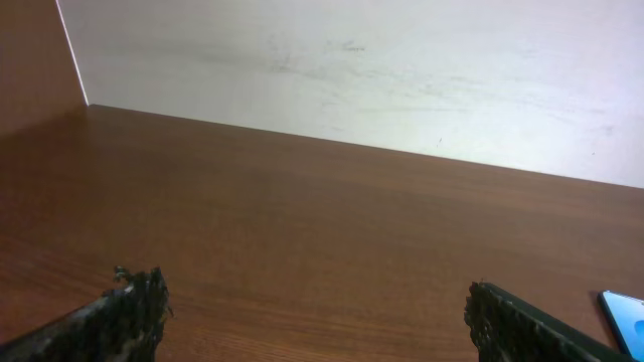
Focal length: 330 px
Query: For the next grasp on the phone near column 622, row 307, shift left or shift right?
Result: Right.
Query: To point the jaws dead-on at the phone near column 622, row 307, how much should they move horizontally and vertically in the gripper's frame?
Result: Right by 11.9 in and down by 7.3 in.
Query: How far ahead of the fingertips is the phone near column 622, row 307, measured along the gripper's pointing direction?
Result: 6.6 in.
